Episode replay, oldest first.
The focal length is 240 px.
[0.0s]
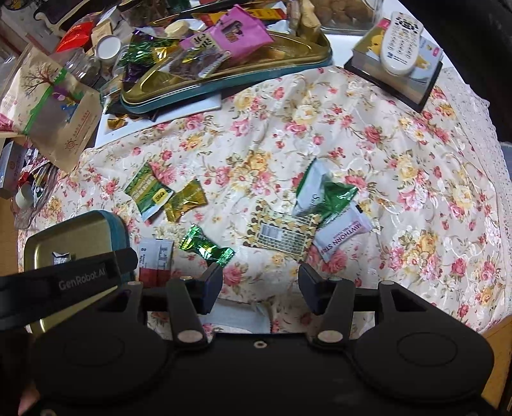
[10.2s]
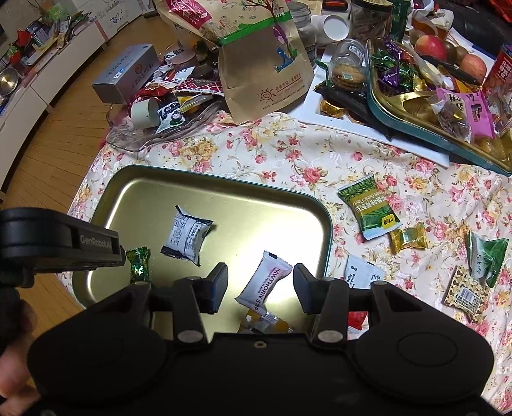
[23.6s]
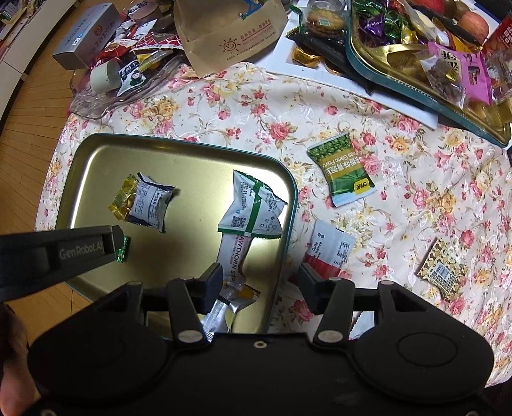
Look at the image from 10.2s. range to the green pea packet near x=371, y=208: 9.8 in
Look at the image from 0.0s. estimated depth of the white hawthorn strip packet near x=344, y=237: 8.8 in
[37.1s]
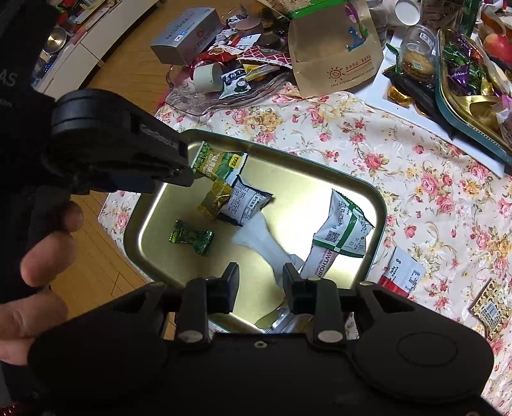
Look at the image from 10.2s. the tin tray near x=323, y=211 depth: 9.6 in
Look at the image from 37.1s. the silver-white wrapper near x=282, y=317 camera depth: 9.3 in
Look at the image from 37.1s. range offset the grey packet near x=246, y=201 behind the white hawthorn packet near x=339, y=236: 1.7 in
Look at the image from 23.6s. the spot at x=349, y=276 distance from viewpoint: 9.2 in
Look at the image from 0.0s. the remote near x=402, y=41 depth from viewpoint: 8.2 in
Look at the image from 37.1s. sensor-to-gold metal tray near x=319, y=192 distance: 10.8 in
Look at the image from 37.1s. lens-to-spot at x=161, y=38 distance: 12.6 in
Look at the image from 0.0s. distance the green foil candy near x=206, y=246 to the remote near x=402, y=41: 13.8 in
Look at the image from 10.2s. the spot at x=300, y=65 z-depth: 12.0 in
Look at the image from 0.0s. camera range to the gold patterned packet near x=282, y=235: 9.0 in
